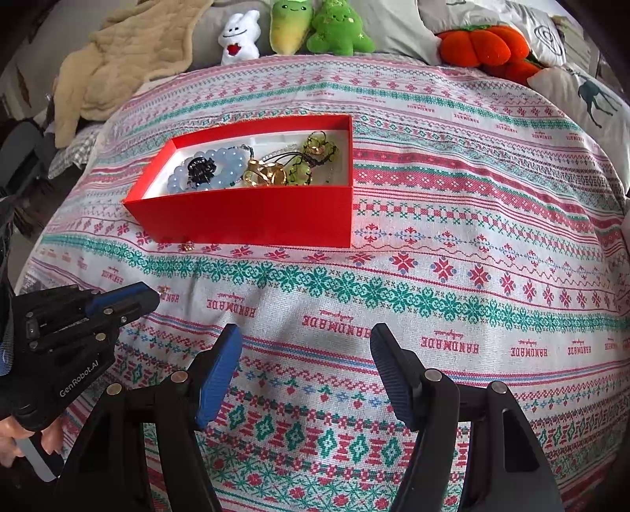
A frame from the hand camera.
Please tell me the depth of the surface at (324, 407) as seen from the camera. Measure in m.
About 0.114 m
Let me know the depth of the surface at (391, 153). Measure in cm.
About 21.2 cm
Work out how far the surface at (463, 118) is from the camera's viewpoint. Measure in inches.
About 9.5 in
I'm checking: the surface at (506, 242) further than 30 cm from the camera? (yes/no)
No
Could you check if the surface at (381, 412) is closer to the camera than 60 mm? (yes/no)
No
